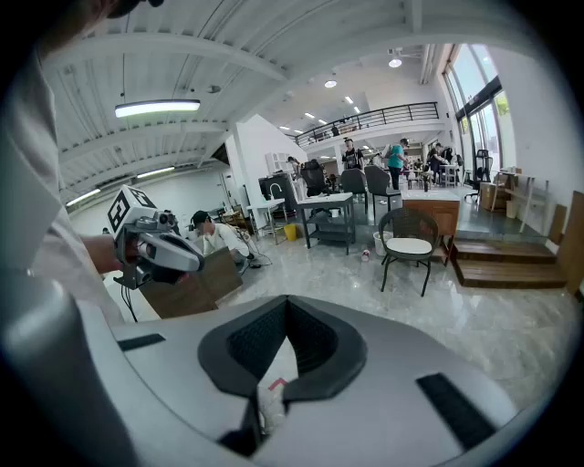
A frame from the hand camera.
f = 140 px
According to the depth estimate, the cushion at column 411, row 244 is 1.01 metres from the camera.
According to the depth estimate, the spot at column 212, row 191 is 4.94 metres from the camera.
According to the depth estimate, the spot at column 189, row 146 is 3.14 metres from the camera.
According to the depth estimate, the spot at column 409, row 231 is 1.13 metres from the camera.
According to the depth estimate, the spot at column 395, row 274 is 1.25 metres from the camera.
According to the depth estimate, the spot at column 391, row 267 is 1.36 metres from the camera.
